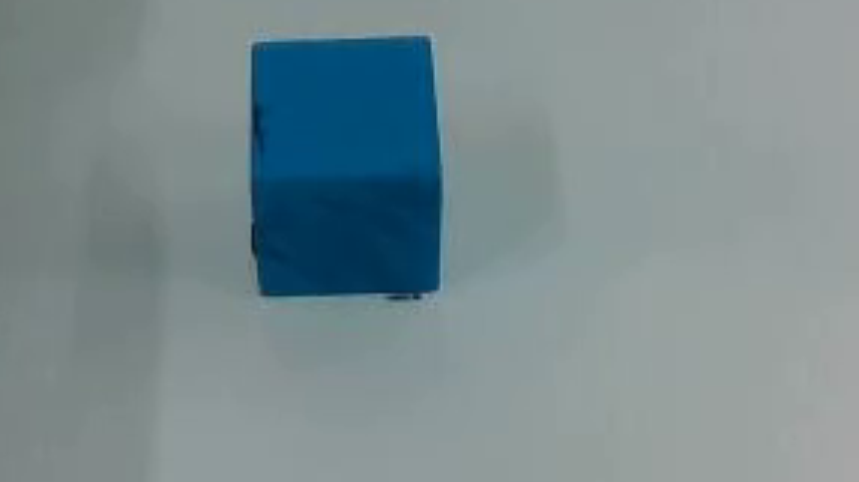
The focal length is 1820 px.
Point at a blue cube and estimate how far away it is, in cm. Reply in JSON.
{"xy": [348, 163], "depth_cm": 45.3}
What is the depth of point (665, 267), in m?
0.485
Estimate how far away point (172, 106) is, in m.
0.537
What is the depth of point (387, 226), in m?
0.464
